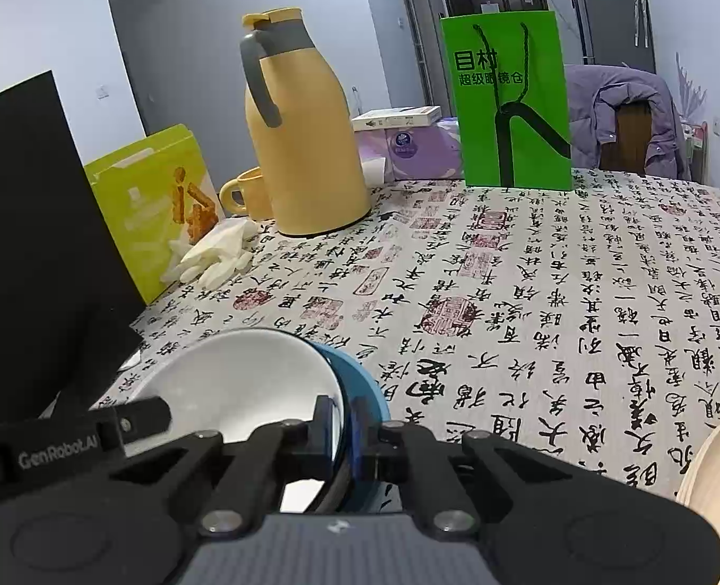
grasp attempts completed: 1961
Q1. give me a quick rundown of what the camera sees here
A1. A black gripper is at the bottom of the view, around a white dish and a blue one on a table covered in a cloth printed with Chinese characters. Further back are a yellow jug, a matching mug, a green bag, a yellow-green snack package and a purple pack with a white box on it. Behind the table there's a chair with a puffy jacket over it, in a room with pale walls.

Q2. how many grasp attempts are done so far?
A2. 1961 grasp attempts

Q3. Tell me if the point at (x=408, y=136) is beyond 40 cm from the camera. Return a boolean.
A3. true

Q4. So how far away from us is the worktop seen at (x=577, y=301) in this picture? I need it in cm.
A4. The range from the camera to the worktop seen at (x=577, y=301) is 31 cm.

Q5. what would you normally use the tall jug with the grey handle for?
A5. Holding and pouring hot or cold drinks

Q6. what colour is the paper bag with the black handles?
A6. Bright green

